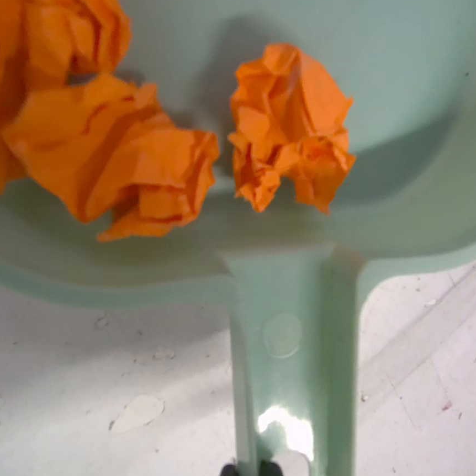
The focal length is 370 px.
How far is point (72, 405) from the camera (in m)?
0.112
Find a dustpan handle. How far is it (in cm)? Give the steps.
Location: (293, 314)
Opposite edges: (236, 430), (354, 422)
Span in pixels = √((354 - 236)² + (430 - 422)²) = 118 px
True span ≈ 2.7 cm
Distance from the camera = focal length × true span / span in pixels = 370 × 2.7 / 118 = 8.5 cm
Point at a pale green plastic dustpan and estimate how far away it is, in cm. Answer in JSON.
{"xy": [455, 36], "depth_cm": 9.8}
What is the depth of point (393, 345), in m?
0.139
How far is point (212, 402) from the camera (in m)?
0.126
